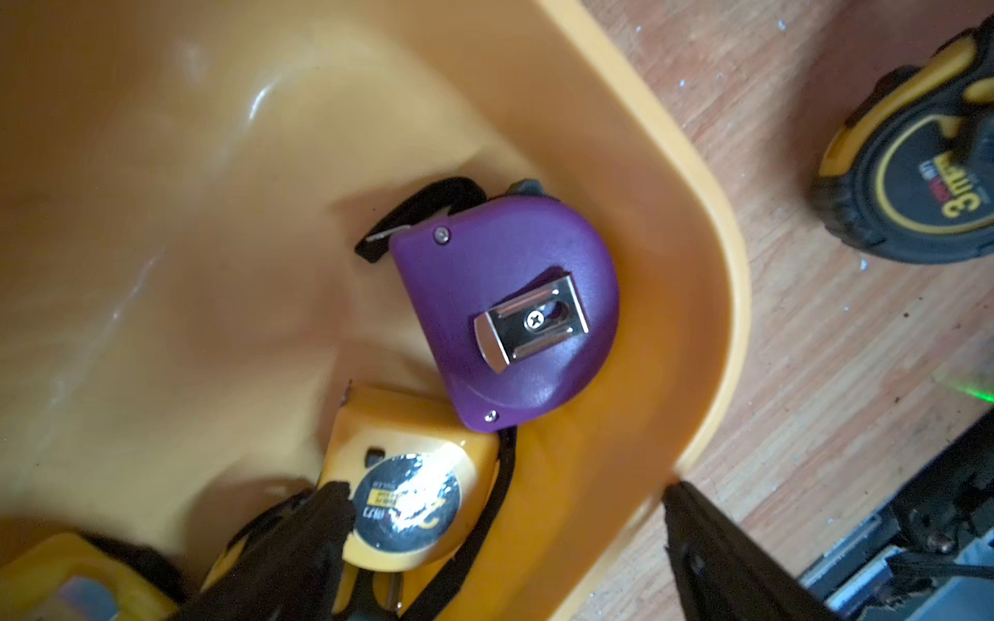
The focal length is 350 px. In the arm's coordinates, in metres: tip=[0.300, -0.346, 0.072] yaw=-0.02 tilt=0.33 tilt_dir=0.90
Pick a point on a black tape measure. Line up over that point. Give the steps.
Black tape measure: at (902, 197)
Going straight down, the gripper lands at: (483, 438)
Error right in the image ≈ 0.160 m
Error up in the image ≈ 0.078 m
Image right, in the arm's axes = (cos(yaw), sin(yaw)) = (cos(-0.02), sin(-0.02)) = (1.000, -0.020)
Image up, in the arm's axes = (-sin(yaw), cos(yaw)) = (0.020, 1.000)
Move = error right · image right + error up · image up = 0.160 · (1.000, -0.020) + 0.078 · (0.020, 1.000) = (0.162, 0.075) m
Target = tip + move = (0.300, -0.346) + (0.162, 0.075) = (0.462, -0.271) m
Distance to move = √(0.162² + 0.075²) = 0.179 m
Already lined up (within 0.02 m)? 0.179 ≥ 0.02, so no
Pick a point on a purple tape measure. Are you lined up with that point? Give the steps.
Purple tape measure: at (509, 277)
Going straight down, the gripper lands at: (483, 438)
Error right in the image ≈ 0.007 m
Error up in the image ≈ 0.055 m
Image right, in the arm's axes = (cos(yaw), sin(yaw)) = (cos(-0.02), sin(-0.02)) = (1.000, -0.020)
Image up, in the arm's axes = (-sin(yaw), cos(yaw)) = (0.020, 1.000)
Move = error right · image right + error up · image up = 0.007 · (1.000, -0.020) + 0.055 · (0.020, 1.000) = (0.008, 0.055) m
Target = tip + move = (0.300, -0.346) + (0.008, 0.055) = (0.308, -0.291) m
Distance to move = √(0.008² + 0.055²) = 0.056 m
Lined up (within 0.02 m)? 0.056 ≥ 0.02, so no
